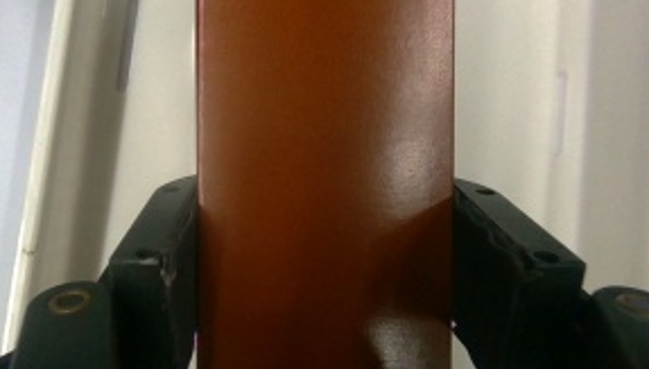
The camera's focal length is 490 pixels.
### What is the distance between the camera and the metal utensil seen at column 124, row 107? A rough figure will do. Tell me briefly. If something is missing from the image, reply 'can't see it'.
can't see it

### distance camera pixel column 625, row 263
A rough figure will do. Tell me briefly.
The distance between the lens and pixel column 625, row 263 is 184 millimetres.

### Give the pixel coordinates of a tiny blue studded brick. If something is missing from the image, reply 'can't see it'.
can't see it

